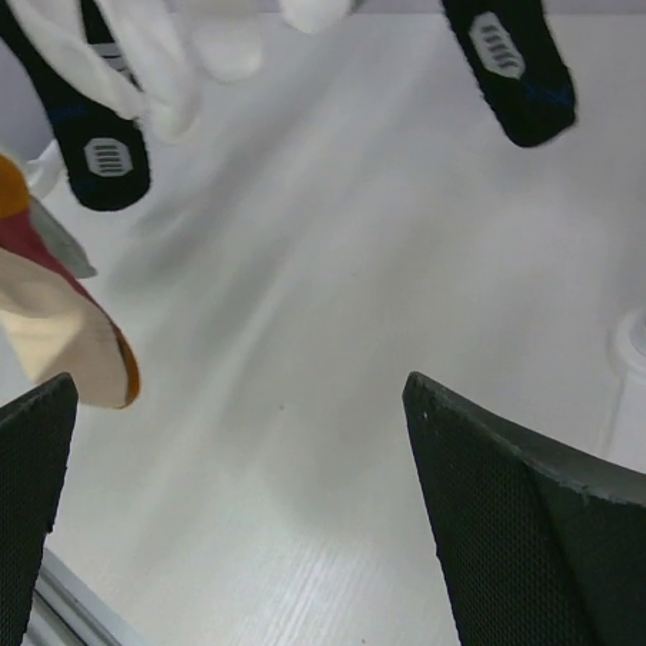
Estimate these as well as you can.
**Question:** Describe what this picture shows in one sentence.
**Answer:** A gripper's two dark, textured jaws are open over a smooth white surface, with black, white and multicoloured sock-like fabric items along the top and left of the view.

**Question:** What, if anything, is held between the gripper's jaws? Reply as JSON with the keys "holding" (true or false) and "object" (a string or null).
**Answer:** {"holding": false, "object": null}

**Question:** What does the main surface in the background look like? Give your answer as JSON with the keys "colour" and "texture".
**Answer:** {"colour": "white", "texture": "smooth"}

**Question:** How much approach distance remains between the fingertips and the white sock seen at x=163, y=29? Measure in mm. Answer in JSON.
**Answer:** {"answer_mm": 105}

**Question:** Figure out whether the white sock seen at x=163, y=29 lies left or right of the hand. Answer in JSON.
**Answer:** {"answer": "left"}

